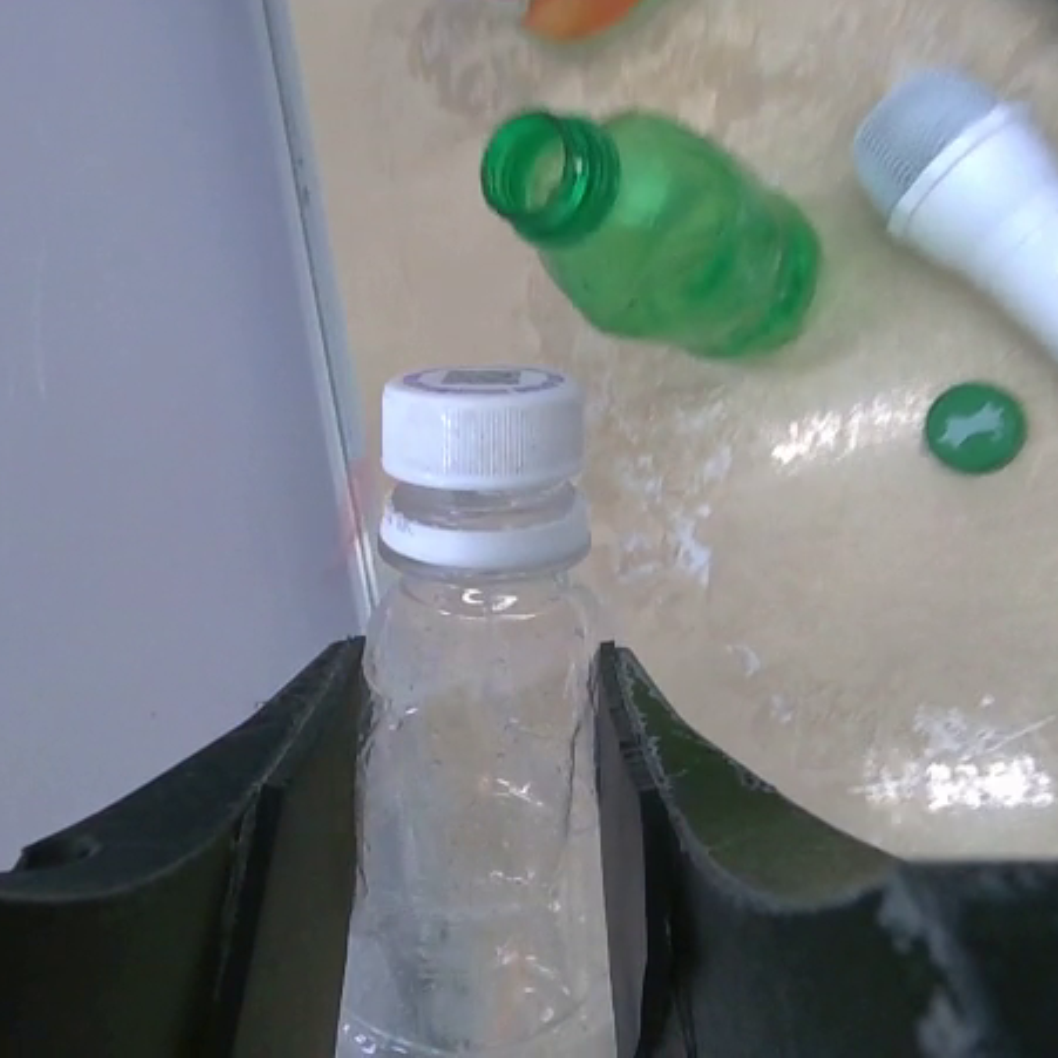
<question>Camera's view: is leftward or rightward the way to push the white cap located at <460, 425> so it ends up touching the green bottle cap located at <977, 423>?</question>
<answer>Rightward</answer>
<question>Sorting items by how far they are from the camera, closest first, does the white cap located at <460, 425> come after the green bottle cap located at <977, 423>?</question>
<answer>No</answer>
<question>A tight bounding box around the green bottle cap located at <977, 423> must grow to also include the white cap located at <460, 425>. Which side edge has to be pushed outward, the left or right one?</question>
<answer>Left</answer>
